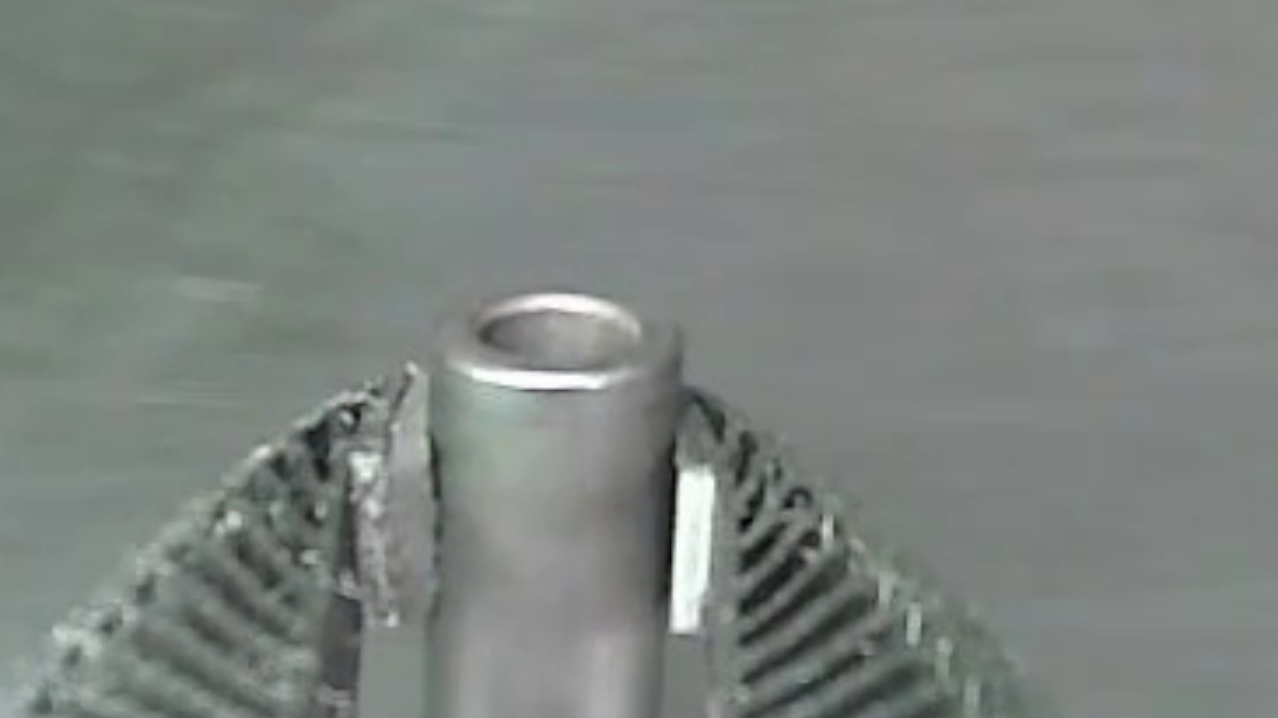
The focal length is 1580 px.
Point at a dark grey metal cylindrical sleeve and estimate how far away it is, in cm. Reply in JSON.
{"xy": [558, 390], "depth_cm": 11.7}
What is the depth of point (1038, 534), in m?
0.194
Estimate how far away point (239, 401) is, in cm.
19.2
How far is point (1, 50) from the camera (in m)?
0.180
